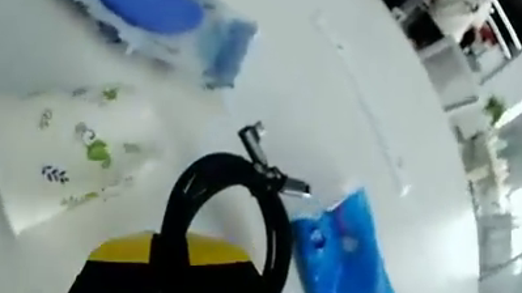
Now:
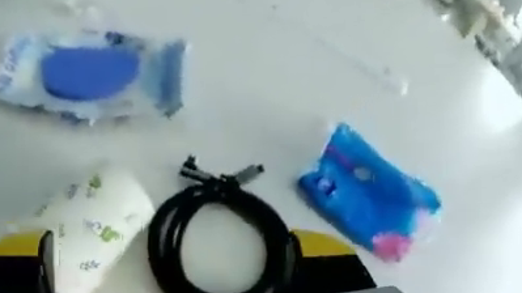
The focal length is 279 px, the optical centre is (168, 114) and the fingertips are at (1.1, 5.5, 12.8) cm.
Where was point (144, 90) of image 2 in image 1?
[197, 48]
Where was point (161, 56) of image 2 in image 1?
[226, 28]
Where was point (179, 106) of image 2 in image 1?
[228, 84]
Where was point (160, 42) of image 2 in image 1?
[230, 13]
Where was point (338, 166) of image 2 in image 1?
[333, 226]
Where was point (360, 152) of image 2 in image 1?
[362, 224]
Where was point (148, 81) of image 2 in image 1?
[204, 42]
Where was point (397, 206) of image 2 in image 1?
[359, 288]
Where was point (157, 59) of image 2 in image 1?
[221, 28]
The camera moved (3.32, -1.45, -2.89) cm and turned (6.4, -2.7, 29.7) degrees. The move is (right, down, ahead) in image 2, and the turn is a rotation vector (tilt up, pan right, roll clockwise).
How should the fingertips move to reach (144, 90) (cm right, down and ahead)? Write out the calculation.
In image 1: (197, 48)
Lens distortion: small
Corrected for the turn = (197, 48) rotated by (-6.4, 2.7, -29.7) degrees = (181, 70)
Shift in x = 181 − 144 = 37 px
Pixels from centre = 181 − 168 = 13 px
Depth = (focal length × move right − pixels from centre × move ahead) / shift = (279 × 3.32 − 13 × (-2.89)) / 37 = (926.28 − (-37.57)) / 37 = 963.85 / 37 = 26.1 cm
Right of the camera = (x − centre x) × depth / focal length = (144 − 168) × 26.1 / 279 = -2.2 cm
Down from the camera = (y − centre y) × depth / focal length = (90 − 114) × 26.1 / 279 = -2.2 cm
From the fingertips = (right, down, depth) − fingertips = (-2.2, -2.2, 26.1) − (1.1, 5.5, 12.8) = (-3.3, -7.7, 13.3) cm
Would the fingertips close on that exact spot? no
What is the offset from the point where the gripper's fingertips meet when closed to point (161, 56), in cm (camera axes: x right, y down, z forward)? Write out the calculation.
In image 1: (226, 28)
Lens distortion: small
Corrected for the turn = (226, 28) rotated by (-6.4, 2.7, -29.7) degrees = (196, 39)
Shift in x = 196 − 161 = 35 px
Pixels from centre = 196 − 168 = 28 px
Depth = (focal length × move right − pixels from centre × move ahead) / shift = (279 × 3.32 − 28 × (-2.89)) / 35 = (926.28 − (-80.92)) / 35 = 1007.2 / 35 = 28.8 cm
Right of the camera = (x − centre x) × depth / focal length = (161 − 168) × 28.8 / 279 = -0.7 cm
Down from the camera = (y − centre y) × depth / focal length = (56 − 114) × 28.8 / 279 = -6.0 cm
From the fingertips = (right, down, depth) − fingertips = (-0.7, -6.0, 28.8) − (1.1, 5.5, 12.8) = (-1.8, -11.5, 16.0) cm
Would the fingertips close on that exact spot? no
